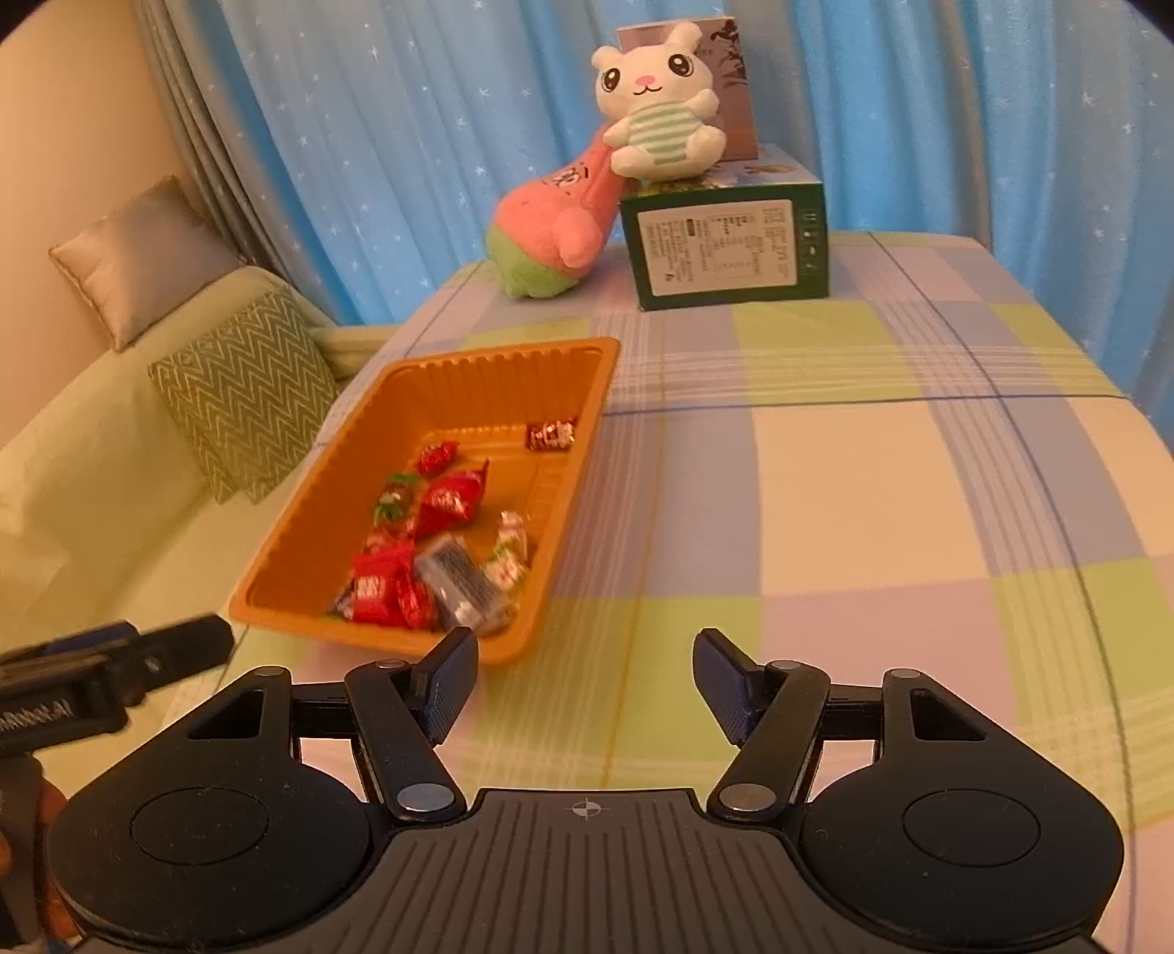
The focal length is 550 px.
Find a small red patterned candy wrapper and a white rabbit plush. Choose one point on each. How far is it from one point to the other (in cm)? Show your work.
Small red patterned candy wrapper: pixel (434, 459), depth ≈ 43.7 cm
White rabbit plush: pixel (658, 94), depth ≈ 42.7 cm
Difference across the image ≈ 41.8 cm
Depth difference = 43.7 - 42.7 = 1.0 cm
Distance = √(difference across the image² + depth difference²) = √(41.8² + 1.0²) = 41.8 cm
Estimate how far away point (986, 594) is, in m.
0.261
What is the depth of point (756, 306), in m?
0.525
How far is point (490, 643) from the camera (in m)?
0.246
